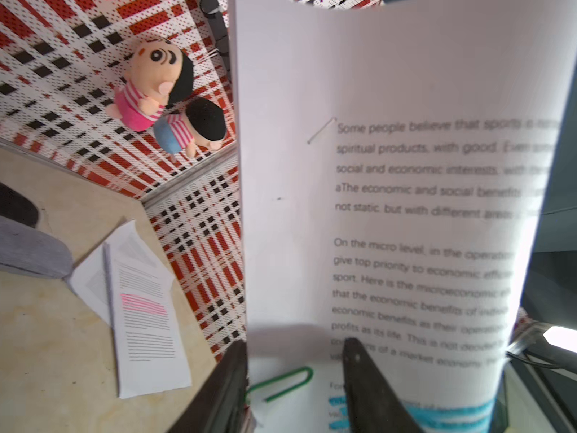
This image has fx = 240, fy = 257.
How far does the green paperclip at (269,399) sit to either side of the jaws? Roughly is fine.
0.01 m left.
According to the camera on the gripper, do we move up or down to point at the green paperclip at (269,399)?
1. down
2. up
1
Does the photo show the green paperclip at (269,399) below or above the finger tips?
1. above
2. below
2
